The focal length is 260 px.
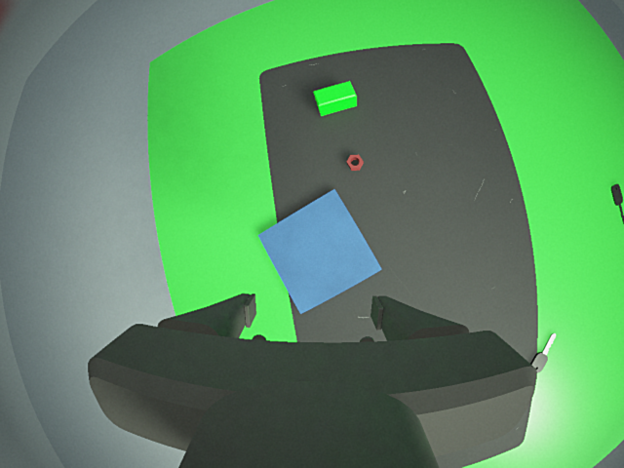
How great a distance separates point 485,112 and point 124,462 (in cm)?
281.1

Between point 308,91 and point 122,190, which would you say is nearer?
point 308,91

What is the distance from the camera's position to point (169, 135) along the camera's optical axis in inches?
10.80

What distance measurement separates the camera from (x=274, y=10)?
267 mm

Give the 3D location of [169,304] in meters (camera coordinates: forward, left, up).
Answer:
(1.136, 0.705, -0.349)

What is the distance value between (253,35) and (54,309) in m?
2.471

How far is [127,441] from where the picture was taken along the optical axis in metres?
1.161

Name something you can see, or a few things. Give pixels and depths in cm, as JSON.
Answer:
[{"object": "block", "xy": [335, 97], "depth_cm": 22.0}, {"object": "key", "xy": [542, 356], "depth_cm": 18.2}, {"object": "tile", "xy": [319, 252], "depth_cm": 22.7}, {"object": "nut", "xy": [355, 158], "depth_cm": 23.1}]

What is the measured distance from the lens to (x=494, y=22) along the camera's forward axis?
21.5 centimetres

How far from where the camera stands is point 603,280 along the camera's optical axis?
17.3cm

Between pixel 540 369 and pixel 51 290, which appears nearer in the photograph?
pixel 540 369

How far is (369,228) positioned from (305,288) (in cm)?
7.6

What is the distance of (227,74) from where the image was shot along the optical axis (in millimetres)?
267

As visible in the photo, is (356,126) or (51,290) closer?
(356,126)

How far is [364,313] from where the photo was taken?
0.223 m

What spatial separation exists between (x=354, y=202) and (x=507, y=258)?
16.1 cm

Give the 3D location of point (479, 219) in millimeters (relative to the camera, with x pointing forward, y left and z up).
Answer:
(211, -156, 13)

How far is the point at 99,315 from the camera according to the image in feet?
4.037
